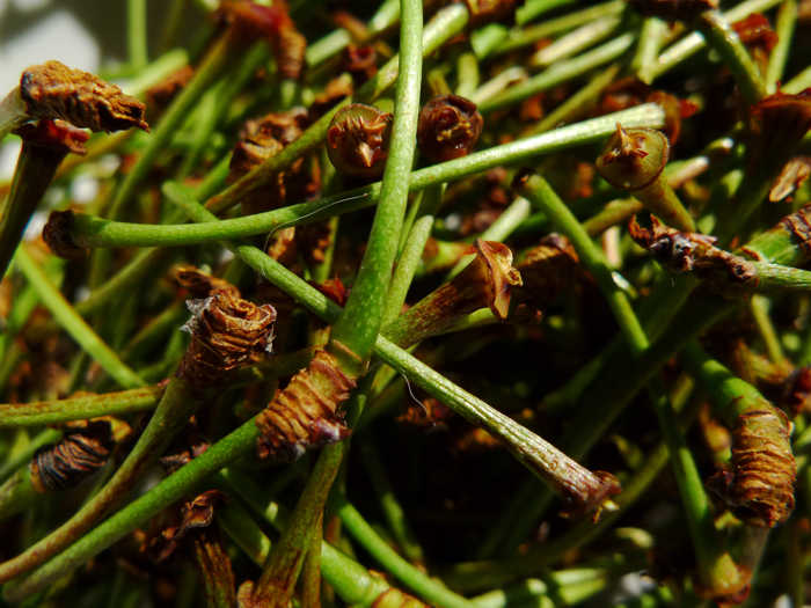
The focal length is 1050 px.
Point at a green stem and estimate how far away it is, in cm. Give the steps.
Position in the image: (358, 196)
Edge pixels: (80, 242), (659, 122)
Size in pixels = √((659 − 80)² + (242 − 122)²) = 591 px
True size ≈ 2.8 cm
Depth = focal length × true size ÷ size in pixels = 1050 × 2.8 ÷ 591 = 5.0 cm
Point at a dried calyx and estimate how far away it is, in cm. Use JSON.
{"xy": [78, 99], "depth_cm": 4.8}
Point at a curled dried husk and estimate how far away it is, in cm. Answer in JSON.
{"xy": [695, 256], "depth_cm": 4.9}
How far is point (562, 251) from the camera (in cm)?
5.3
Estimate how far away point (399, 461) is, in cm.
6.4
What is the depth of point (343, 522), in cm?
5.3
